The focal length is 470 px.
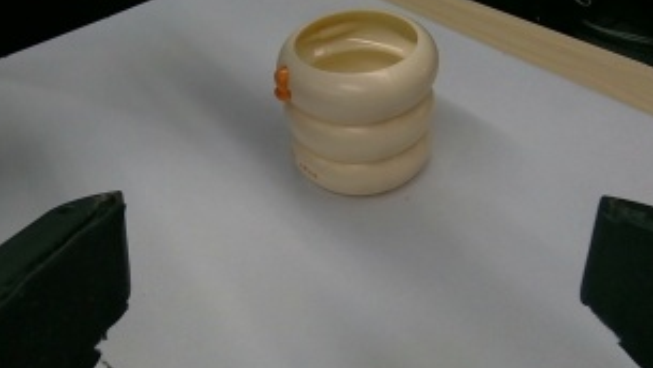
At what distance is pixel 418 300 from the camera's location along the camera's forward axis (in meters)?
0.28

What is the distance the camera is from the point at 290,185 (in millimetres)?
347

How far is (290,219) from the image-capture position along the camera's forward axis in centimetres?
32.5

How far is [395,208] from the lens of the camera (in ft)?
1.06

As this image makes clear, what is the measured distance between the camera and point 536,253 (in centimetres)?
29.1

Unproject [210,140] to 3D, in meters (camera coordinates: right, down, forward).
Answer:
(-0.098, -0.037, 0.390)

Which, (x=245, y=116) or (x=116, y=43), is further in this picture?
(x=116, y=43)

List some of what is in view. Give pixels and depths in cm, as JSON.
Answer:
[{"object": "cup", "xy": [358, 105], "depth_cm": 26.9}]

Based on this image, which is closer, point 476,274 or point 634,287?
point 634,287

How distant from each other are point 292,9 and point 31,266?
0.52 metres

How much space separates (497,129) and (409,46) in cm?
11.1

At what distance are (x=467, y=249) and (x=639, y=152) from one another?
0.507 ft

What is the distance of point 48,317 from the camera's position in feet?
0.21

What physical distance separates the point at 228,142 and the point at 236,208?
0.247ft

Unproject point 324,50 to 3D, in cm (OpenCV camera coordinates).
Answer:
(-0.2, -9.4, 32.4)

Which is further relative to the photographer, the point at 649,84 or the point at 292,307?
the point at 649,84

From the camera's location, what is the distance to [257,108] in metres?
0.41

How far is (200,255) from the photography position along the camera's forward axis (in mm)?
311
